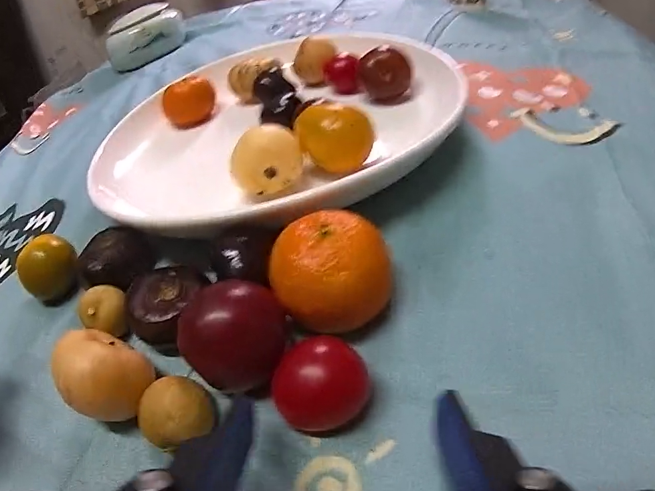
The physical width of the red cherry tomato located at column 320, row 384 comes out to 31 mm.
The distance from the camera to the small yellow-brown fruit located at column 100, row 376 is 125 mm.
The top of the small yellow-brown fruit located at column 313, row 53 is 40 mm above the work surface.
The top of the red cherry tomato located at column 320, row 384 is 22 mm above the work surface.
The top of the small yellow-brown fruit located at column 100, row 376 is 35 mm above the work surface.
